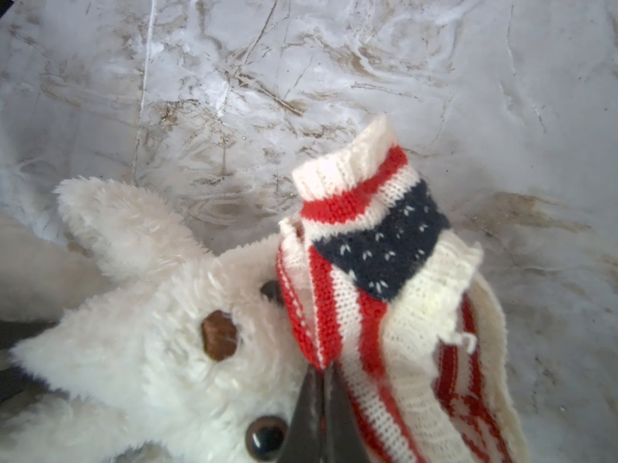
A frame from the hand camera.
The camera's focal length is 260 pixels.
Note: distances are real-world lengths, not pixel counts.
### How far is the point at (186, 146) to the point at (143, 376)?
19 centimetres

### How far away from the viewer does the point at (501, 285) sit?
16 centimetres

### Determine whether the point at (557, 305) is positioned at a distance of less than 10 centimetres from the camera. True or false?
false

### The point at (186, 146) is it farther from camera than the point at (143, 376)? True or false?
true

